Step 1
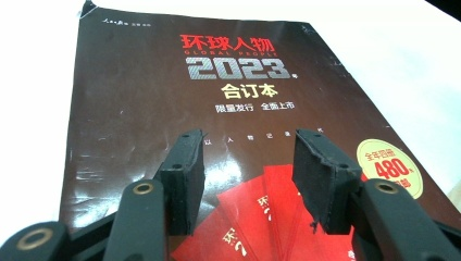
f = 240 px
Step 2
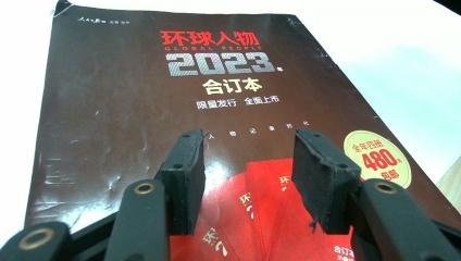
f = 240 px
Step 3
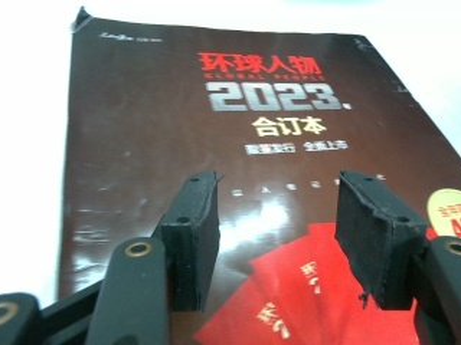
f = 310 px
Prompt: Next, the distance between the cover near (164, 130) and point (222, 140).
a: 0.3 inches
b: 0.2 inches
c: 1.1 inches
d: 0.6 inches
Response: c: 1.1 inches

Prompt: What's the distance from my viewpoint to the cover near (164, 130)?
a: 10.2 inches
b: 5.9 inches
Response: b: 5.9 inches

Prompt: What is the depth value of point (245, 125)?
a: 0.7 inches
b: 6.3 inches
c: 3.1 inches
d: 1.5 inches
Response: b: 6.3 inches

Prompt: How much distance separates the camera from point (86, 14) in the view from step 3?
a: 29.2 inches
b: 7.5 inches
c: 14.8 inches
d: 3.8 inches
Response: b: 7.5 inches

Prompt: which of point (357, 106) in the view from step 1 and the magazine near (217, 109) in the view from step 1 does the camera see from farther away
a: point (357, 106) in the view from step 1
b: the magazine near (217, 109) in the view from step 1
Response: a: point (357, 106) in the view from step 1

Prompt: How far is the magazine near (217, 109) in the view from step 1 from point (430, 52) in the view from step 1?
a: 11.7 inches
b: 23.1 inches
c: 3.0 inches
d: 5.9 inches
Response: a: 11.7 inches

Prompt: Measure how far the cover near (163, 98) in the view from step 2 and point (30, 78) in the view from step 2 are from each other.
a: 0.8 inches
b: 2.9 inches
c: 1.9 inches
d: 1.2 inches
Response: b: 2.9 inches

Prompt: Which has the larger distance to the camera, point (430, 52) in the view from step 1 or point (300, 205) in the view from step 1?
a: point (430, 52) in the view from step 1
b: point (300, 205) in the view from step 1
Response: a: point (430, 52) in the view from step 1

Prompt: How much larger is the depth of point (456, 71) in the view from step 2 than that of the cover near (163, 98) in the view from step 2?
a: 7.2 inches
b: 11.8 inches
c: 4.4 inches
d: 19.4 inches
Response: c: 4.4 inches

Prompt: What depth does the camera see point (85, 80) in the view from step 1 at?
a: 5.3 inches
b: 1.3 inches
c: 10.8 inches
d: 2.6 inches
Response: a: 5.3 inches

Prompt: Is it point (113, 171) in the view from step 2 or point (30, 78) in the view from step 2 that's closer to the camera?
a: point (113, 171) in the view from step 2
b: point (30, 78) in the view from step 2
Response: a: point (113, 171) in the view from step 2

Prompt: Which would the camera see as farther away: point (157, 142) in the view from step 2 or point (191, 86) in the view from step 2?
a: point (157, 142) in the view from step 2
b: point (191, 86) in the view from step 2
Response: b: point (191, 86) in the view from step 2

